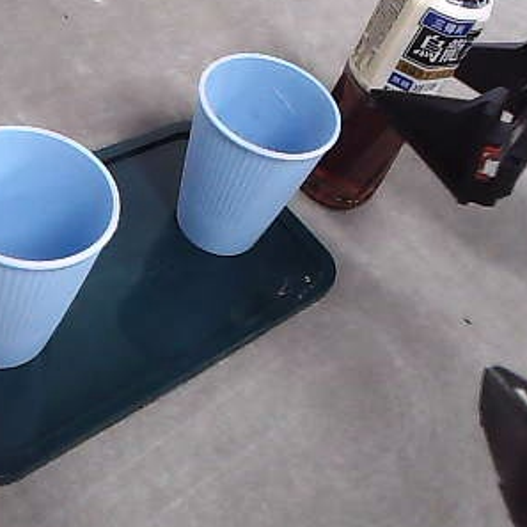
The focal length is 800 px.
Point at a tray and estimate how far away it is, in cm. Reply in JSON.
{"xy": [164, 307], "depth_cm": 47.2}
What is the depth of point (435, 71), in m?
0.47
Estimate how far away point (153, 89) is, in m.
0.60
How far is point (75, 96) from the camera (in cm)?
57.4
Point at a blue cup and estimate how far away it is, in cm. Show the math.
Position in the image: (25, 201)
Endpoints: (19, 127), (37, 351)
Size in pixels = √((37 − 19)² + (351 − 127)²) = 225 px
Real size ≈ 11.5 cm
Depth = focal length × real size ÷ size in pixels = 800 × 11.5 ÷ 225 = 40.9 cm
